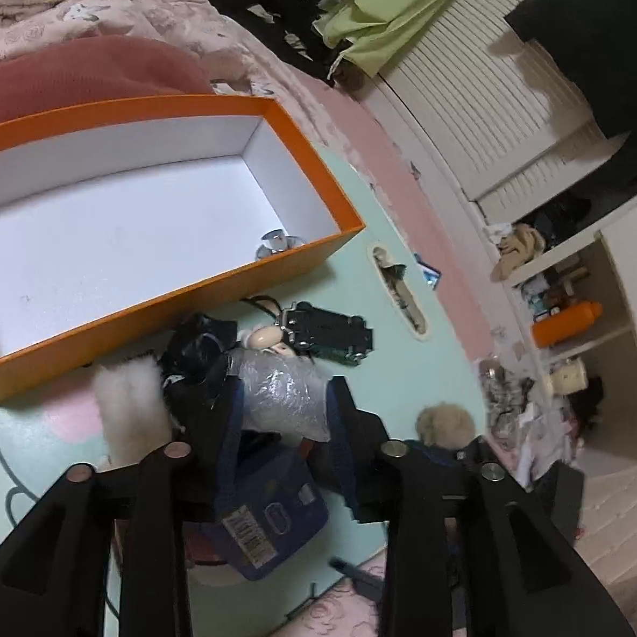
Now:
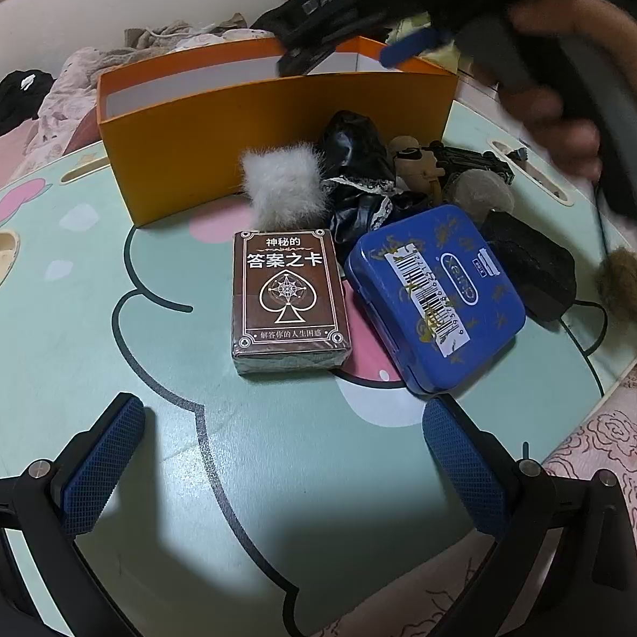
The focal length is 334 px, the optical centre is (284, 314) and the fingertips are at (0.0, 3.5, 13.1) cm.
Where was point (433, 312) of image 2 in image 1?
[253, 548]
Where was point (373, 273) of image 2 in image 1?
[211, 535]
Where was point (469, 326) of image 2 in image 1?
[278, 547]
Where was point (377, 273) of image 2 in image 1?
[214, 535]
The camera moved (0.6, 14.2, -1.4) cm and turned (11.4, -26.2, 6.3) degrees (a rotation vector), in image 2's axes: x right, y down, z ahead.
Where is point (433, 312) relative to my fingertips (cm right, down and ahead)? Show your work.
Match in image 1: (253, 548)
Lens distortion: too large to triangulate
Depth ≈ 11.3 cm
Right of the camera ≈ 5.4 cm
Down from the camera ≈ -0.1 cm
From the fingertips = (right, down, depth) - fingertips = (5.4, -0.1, 11.3) - (0.0, 3.5, 13.1) = (5.4, -3.6, -1.8) cm
Between the fingers? no
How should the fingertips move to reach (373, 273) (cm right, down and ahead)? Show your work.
Match in image 1: (211, 535)
Lens distortion: too large to triangulate
Depth ≈ 11.6 cm
Right of the camera = (x - centre x) * depth / focal length = (373 - 284) * 11.6 / 334 = 3.1 cm
Down from the camera = (y - centre y) * depth / focal length = (273 - 314) * 11.6 / 334 = -1.4 cm
From the fingertips = (right, down, depth) - fingertips = (3.1, -1.4, 11.6) - (0.0, 3.5, 13.1) = (3.1, -4.9, -1.5) cm
Between the fingers? no
